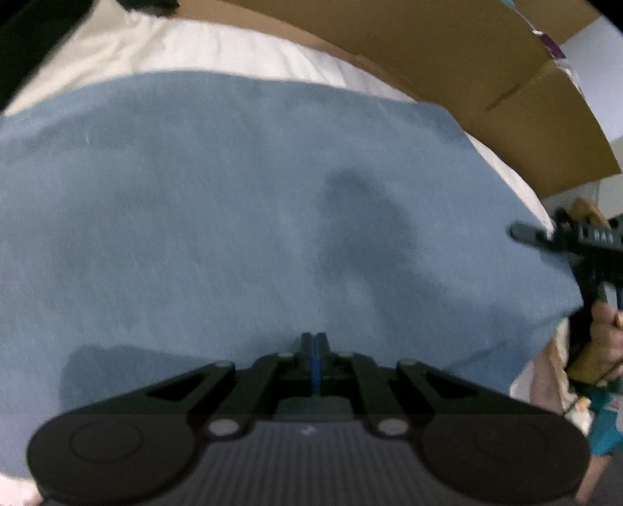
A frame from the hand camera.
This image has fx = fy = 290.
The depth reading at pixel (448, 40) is 27.1 cm.
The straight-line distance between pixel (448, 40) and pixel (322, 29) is 18.7 cm.
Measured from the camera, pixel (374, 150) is 22.6 cm away.
